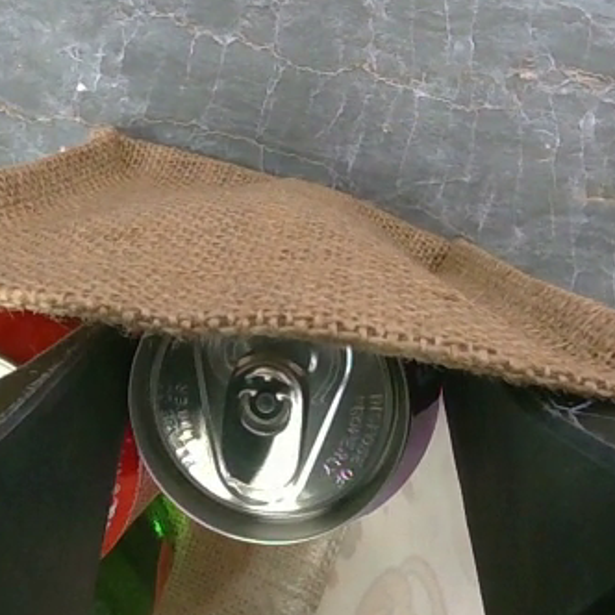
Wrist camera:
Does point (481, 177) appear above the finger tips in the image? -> yes
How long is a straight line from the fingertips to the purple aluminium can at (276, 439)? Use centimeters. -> 2.2
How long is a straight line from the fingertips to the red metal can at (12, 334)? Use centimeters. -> 5.9
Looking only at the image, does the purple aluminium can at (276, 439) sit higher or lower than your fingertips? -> lower
